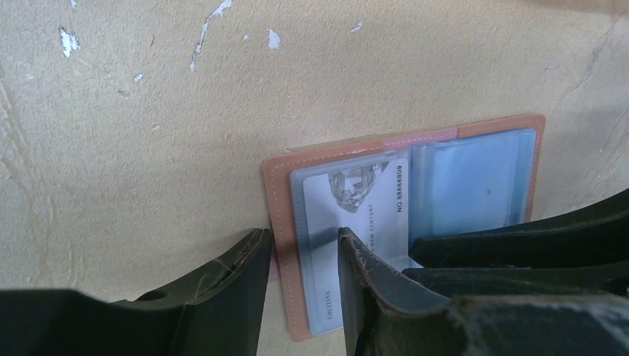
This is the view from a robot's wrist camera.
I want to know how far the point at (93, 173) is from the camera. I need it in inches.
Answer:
4.8 inches
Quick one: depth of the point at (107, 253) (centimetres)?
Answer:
13.3 centimetres
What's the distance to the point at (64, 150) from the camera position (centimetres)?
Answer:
11.7 centimetres
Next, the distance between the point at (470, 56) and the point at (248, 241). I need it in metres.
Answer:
0.138 metres
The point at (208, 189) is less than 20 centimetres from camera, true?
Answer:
yes
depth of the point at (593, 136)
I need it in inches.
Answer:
8.0 inches
